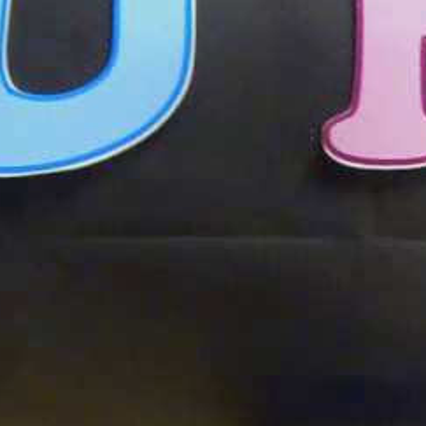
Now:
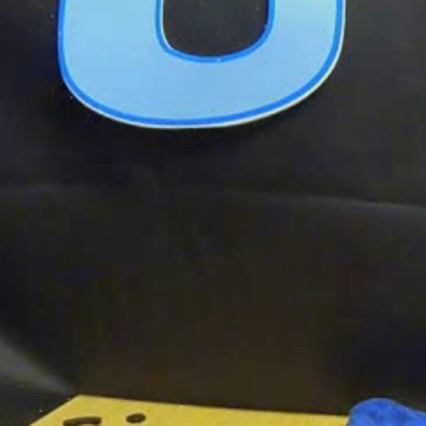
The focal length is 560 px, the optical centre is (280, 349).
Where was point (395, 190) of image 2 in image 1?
[261, 220]
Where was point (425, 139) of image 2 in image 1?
[290, 162]
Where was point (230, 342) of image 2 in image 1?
[109, 394]
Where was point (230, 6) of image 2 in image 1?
[75, 36]
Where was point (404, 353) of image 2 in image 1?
[291, 392]
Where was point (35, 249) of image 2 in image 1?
out of view
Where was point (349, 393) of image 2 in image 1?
out of view
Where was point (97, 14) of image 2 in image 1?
out of view
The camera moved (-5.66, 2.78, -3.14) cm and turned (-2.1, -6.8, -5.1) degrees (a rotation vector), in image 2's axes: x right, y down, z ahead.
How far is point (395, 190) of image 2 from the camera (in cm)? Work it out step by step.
Same point in image 1: (261, 220)
Lens distortion: too large to triangulate
Depth by eye: about 50.4 cm
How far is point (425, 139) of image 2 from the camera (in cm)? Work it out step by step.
Same point in image 1: (290, 162)
Lens distortion: too large to triangulate
Depth by eye: about 48.1 cm
